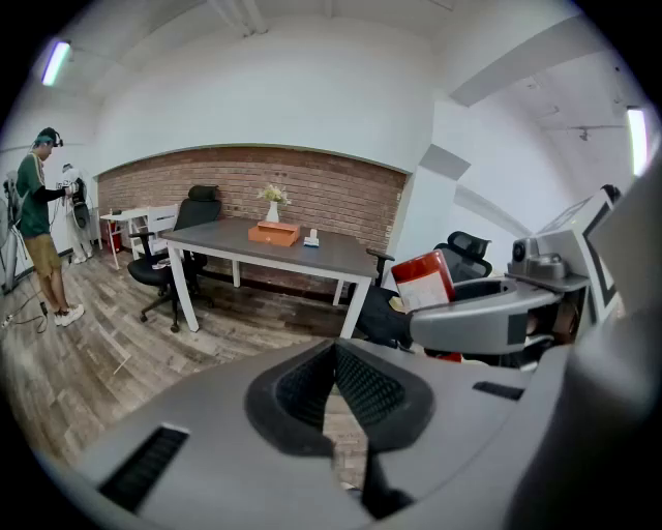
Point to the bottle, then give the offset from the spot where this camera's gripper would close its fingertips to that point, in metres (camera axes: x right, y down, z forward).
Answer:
(424,282), offset (0.059, -0.042, -0.008)

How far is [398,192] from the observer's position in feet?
4.036

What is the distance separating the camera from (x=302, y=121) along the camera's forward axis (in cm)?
92.1

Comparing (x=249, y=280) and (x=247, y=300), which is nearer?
(x=247, y=300)

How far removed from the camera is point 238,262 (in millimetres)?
1433

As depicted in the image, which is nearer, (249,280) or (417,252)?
(417,252)

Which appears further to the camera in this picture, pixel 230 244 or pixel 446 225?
pixel 446 225

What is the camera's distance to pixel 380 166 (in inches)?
45.37

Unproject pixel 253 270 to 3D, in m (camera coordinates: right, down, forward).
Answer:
(-0.791, 0.049, 1.493)

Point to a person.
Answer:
(42,224)

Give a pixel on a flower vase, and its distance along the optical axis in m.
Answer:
[272,207], 1.109 m

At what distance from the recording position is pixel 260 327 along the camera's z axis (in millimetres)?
1123

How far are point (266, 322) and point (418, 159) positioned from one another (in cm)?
176.9

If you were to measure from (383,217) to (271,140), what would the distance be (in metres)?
1.124

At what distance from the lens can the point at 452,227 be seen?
1248mm

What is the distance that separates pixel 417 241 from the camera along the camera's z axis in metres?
1.184

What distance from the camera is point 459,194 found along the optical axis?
1138 mm

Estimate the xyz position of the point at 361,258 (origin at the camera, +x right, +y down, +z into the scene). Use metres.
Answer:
(0.161, -0.041, 0.824)

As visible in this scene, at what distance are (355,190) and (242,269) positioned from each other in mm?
1334

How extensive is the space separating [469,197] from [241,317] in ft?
7.689
